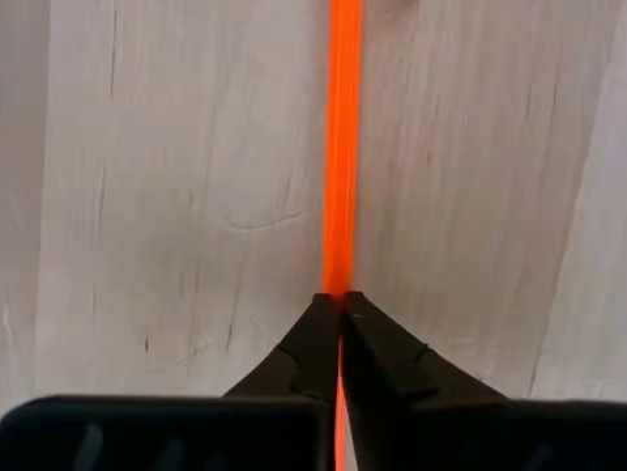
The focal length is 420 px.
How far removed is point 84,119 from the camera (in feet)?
0.356

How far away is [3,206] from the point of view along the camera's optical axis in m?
0.113

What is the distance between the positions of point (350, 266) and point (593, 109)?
69 millimetres

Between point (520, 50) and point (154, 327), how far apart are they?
0.386 ft

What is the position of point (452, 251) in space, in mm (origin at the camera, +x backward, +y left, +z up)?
(-110, -35, -4)

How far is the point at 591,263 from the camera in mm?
109

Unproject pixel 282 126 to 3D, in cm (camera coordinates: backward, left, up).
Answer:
(-10.7, 0.8, 2.8)

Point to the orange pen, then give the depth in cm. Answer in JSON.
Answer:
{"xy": [342, 145], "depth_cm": 10.5}

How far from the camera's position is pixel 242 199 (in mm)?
110

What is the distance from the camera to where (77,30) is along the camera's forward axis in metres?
0.105

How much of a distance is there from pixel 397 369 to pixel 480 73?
0.248ft

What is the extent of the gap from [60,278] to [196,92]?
64 mm

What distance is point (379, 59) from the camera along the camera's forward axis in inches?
4.08

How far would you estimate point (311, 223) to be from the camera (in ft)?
0.361

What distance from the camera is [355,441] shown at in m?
0.087
